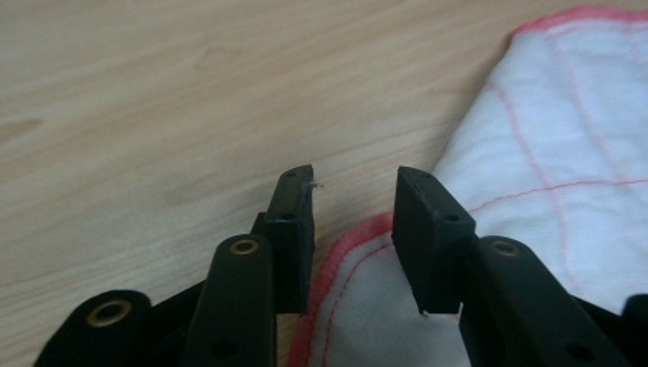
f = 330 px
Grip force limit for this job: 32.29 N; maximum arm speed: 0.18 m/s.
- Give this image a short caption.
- Open gripper above a red-trimmed white cloth
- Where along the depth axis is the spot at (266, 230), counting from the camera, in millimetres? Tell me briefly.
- The depth is 75 mm.
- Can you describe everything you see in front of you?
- My two black gripper fingers are open above a light wood-grain surface. A white cloth with red edging and red stitched lines lies on the right side, with part of it beneath and between my fingers.
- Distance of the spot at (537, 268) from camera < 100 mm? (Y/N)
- Y.
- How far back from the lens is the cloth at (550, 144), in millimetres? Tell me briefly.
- It's roughly 140 mm from the lens.
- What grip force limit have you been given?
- My grip force limit is 32.29 N.
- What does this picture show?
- It shows a black two-fingered gripper held open over a white cloth with red trim on a light wooden-looking surface.
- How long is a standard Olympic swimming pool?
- An Olympic swimming pool is 50 metres long.
